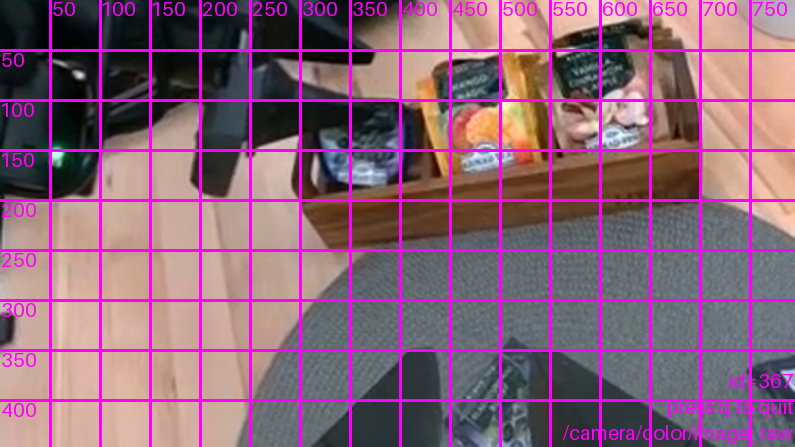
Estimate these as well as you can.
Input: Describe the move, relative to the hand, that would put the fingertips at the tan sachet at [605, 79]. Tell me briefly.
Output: Approximately 9.5 cm right, 0.9 cm up and 32.2 cm forward.
